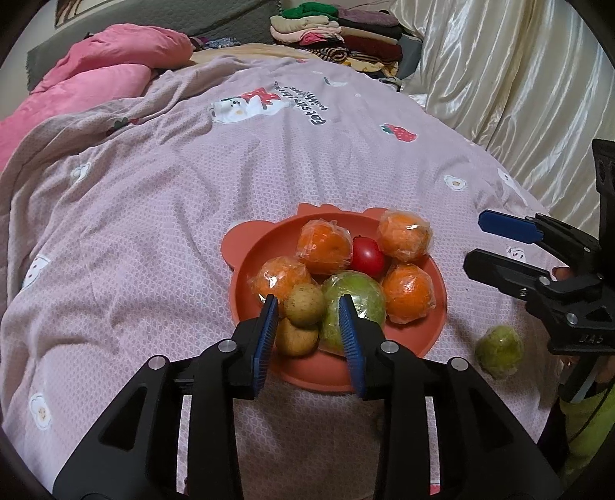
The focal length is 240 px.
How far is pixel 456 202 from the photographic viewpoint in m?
0.240

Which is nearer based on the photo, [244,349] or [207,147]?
[244,349]

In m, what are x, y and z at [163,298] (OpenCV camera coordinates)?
(-0.090, 0.033, 0.126)

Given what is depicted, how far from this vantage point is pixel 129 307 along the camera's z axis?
0.391 feet

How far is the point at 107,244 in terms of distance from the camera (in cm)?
13.6

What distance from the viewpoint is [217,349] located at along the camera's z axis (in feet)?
0.242

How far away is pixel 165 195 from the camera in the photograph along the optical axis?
0.588ft

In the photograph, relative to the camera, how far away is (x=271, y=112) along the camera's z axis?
325 millimetres

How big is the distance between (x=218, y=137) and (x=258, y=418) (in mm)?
286

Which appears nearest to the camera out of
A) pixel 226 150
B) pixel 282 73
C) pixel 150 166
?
pixel 150 166

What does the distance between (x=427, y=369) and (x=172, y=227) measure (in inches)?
7.12

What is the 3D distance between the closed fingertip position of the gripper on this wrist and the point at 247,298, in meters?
0.039

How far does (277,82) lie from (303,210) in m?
0.447

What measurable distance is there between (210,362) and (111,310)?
4.46 inches

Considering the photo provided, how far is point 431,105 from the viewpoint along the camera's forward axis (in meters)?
1.073

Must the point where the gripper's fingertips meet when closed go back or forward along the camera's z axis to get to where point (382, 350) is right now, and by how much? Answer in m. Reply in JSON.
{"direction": "back", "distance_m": 0.057}

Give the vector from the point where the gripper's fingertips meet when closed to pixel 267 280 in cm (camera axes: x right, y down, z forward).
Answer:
(-2.3, -1.4, 0.6)

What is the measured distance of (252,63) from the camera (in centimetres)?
56.2

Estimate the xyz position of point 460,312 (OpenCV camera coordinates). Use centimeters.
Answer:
(12.7, 5.5, 16.1)

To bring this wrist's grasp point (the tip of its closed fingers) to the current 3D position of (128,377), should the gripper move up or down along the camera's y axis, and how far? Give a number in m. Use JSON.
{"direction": "down", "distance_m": 0.050}

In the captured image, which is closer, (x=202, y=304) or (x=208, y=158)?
(x=202, y=304)

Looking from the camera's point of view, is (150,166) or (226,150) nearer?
(150,166)

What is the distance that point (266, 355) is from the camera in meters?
0.084

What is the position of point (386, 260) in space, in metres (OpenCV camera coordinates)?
(0.059, 0.011, 0.169)

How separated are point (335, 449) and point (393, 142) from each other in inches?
14.19

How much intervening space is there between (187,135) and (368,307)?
28.1 centimetres

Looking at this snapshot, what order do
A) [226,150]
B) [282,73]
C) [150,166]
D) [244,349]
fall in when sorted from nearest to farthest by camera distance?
[244,349] < [150,166] < [226,150] < [282,73]
